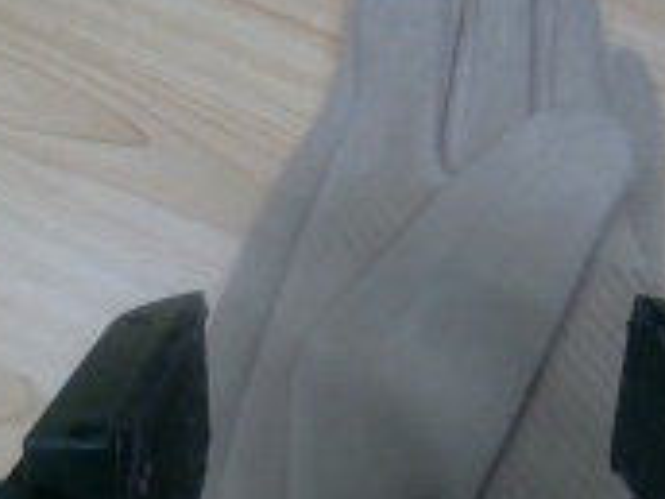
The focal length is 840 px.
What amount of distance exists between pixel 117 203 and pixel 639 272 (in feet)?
0.36

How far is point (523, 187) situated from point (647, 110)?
0.05 meters

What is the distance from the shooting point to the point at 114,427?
0.07 meters

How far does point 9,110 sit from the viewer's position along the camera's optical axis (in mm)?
196

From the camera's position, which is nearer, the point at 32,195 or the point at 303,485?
the point at 303,485

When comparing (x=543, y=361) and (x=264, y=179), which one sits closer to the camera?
(x=543, y=361)

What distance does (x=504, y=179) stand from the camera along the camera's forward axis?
0.556 feet

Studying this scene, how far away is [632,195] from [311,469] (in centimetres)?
9.2

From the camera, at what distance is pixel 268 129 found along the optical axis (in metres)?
0.19

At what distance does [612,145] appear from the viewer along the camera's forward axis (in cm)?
17.6

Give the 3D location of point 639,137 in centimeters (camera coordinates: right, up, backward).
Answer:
(6.9, 2.5, -19.2)

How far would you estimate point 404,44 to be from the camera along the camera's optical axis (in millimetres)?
189

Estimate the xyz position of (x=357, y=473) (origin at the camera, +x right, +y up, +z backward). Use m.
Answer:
(0.004, -0.037, -0.137)

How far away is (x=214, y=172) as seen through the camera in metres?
0.19

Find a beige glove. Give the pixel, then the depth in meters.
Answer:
[442,346], 0.151 meters

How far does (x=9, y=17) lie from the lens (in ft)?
0.69

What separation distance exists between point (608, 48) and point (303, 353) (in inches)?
4.40

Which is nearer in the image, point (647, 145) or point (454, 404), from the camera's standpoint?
point (454, 404)
